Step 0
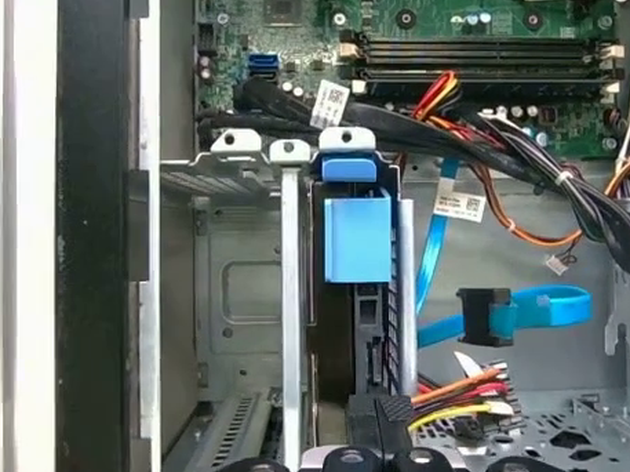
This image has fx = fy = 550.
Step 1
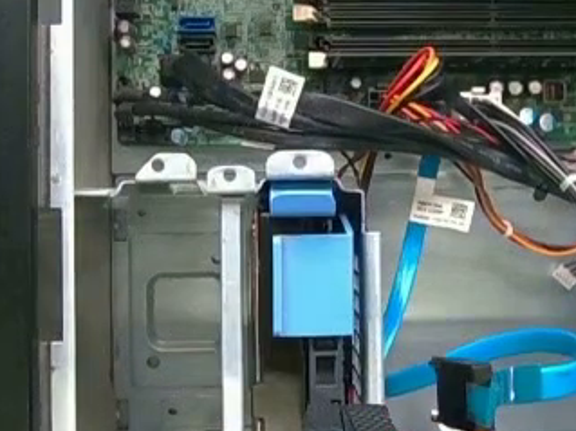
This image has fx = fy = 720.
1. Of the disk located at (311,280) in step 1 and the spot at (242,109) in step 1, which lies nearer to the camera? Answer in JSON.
{"result": "disk located at (311,280) in step 1"}
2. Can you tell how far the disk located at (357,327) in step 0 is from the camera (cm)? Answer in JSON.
{"result_cm": 17.7}
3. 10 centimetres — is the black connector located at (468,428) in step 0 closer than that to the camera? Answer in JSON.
{"result": false}
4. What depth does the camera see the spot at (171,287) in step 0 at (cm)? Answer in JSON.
{"result_cm": 27.4}
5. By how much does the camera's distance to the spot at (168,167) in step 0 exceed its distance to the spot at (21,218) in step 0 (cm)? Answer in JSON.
{"result_cm": 2.6}
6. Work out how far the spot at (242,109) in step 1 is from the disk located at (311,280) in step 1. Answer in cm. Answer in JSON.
{"result_cm": 9.5}
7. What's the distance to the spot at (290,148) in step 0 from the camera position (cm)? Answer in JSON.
{"result_cm": 17.1}
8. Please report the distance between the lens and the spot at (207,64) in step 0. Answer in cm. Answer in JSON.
{"result_cm": 30.3}
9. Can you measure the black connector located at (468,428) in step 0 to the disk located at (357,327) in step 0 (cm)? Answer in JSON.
{"result_cm": 13.8}
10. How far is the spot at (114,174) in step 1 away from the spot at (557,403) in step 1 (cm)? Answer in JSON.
{"result_cm": 24.0}
